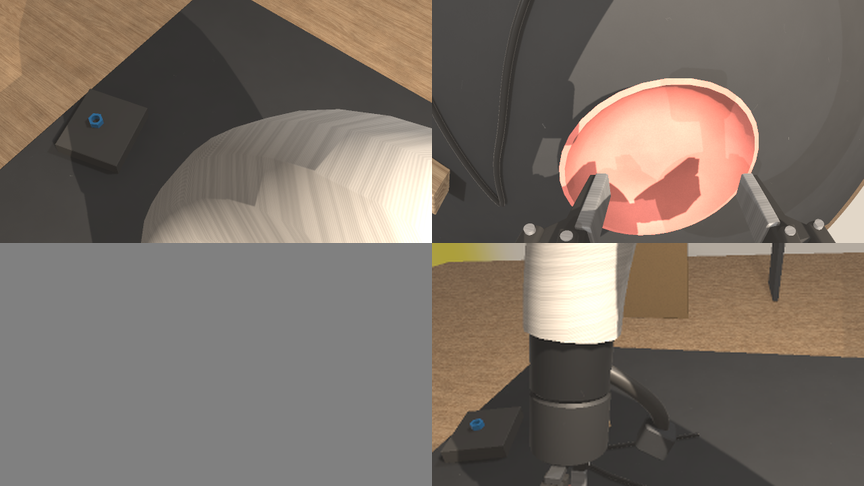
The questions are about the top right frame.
How far off is point (515, 105) from whoever took this picture? Tell me briefly.

The distance between the lens and point (515, 105) is 11.1cm.

How far are point (724, 125) and the bowl at (662, 153) from each other? Tell me briefly.

The 3D distance between point (724, 125) and the bowl at (662, 153) comes to 4.4cm.

How much more depth does point (731, 227) have than point (526, 136)? Tell me briefly.

The range offset of point (731, 227) beyond point (526, 136) is 10.6cm.

Can you tell how far point (608, 12) is from the camera? Tell me briefly.

The distance between the lens and point (608, 12) is 9.8cm.

